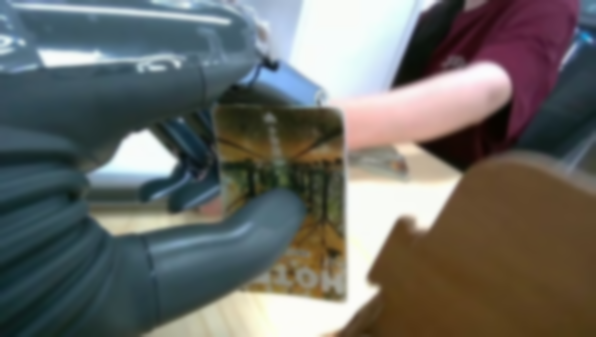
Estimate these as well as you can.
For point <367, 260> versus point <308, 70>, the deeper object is point <308, 70>.
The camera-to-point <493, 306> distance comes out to 0.053 metres.
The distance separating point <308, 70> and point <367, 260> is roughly 0.278 metres.
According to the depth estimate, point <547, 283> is 0.047 metres from the camera.
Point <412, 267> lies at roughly 0.066 metres from the camera.
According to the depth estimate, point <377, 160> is 0.353 metres from the camera.
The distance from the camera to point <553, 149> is 0.558 metres.
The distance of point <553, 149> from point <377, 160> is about 0.436 metres.
